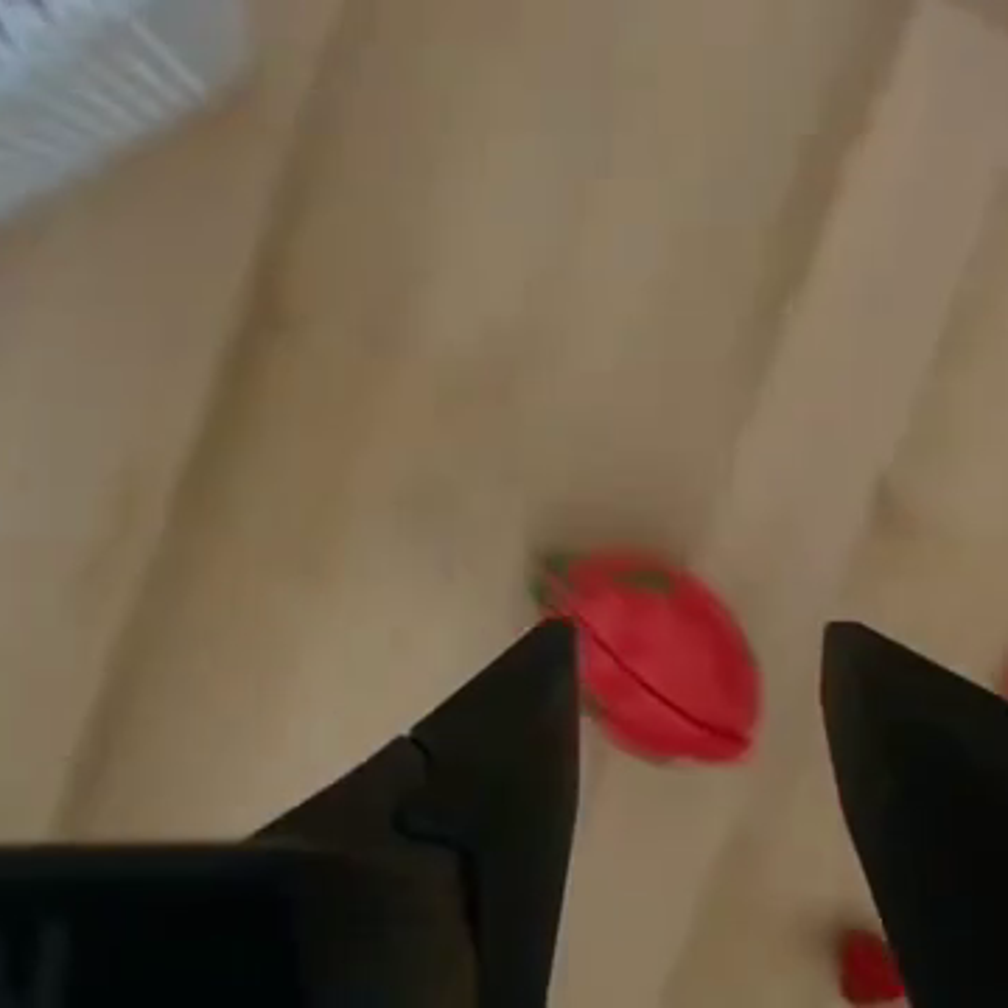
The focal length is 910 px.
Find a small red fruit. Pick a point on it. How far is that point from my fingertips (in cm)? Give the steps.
Where the fingertips would meet: pixel (703, 672), depth ~ 11.0 cm
Small red fruit: pixel (673, 690), depth ~ 22.1 cm
Ahead = object depth - fingertip depth = 22.1 - 11.0 = 11.1 cm
Right of the fingertips ~ 0.3 cm
Down from the fingertips ~ 2.4 cm
Distance = sqrt(ahead**2 + right**2 + down**2) = sqrt(11.1**2 + 0.3**2 + 2.4**2) = 11.4 cm
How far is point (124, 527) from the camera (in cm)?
23.3
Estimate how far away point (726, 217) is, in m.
0.249
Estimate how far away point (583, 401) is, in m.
0.250
